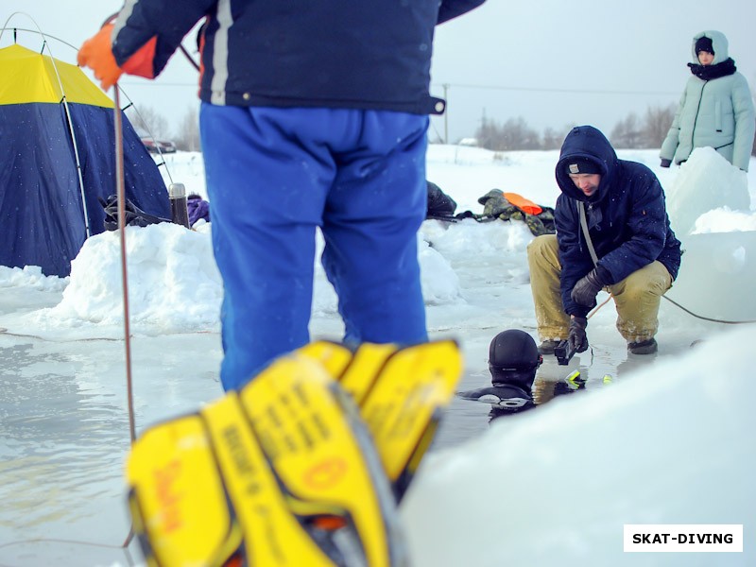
I'm about to grab the blue snow pants near (301, 199). How wide is it?
1.7 ft
I want to know how far the orange glove near (100, 58) is from the camera.
8.6 ft
Give the depth of the blue snow pants near (301, 199) relative to the camera.
8.5 ft
